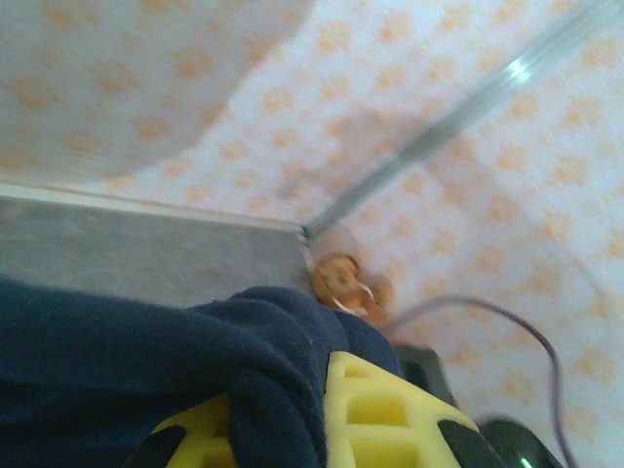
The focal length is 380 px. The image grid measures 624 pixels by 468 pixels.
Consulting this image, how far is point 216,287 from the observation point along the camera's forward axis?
68.8cm

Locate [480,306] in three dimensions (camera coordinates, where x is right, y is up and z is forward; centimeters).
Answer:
(31.8, -13.2, 70.1)

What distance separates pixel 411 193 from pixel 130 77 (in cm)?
57.1

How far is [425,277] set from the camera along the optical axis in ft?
2.566

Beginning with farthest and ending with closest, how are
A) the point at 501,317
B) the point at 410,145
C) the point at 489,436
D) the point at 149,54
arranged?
the point at 410,145 → the point at 501,317 → the point at 149,54 → the point at 489,436

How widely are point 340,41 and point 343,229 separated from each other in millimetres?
493

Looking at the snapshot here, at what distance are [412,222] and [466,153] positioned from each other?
172 mm

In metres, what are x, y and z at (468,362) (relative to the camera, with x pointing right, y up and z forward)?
(0.299, -0.236, 0.707)

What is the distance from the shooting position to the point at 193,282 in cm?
66.1

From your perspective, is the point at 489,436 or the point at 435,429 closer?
the point at 435,429

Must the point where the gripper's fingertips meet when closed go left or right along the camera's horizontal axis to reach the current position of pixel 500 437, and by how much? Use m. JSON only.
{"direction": "right", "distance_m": 0.154}

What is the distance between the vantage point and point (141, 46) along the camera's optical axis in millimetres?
441

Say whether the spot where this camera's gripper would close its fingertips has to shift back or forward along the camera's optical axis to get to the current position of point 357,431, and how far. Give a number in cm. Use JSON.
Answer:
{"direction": "back", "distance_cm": 3.4}

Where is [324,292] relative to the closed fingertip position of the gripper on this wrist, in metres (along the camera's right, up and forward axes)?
(0.035, -0.090, 0.731)

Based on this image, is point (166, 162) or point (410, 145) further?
point (410, 145)

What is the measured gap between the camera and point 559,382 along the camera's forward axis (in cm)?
60.6

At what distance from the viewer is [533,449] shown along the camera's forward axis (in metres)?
0.298

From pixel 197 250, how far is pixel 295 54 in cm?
37.7

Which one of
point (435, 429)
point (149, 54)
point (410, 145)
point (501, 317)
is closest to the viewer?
point (435, 429)

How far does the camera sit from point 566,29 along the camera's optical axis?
24.39 inches

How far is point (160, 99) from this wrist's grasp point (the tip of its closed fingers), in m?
0.512

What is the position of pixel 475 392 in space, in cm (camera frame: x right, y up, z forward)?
(30.7, -28.7, 69.4)

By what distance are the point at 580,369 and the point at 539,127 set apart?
0.399m

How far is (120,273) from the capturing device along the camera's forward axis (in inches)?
22.86

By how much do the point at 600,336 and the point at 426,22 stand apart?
0.533 m

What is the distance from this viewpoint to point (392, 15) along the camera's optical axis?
50.9 cm
